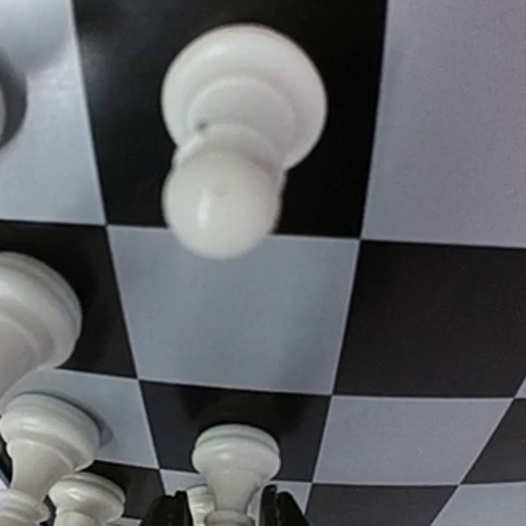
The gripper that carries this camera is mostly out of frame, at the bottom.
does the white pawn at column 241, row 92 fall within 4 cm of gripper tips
No
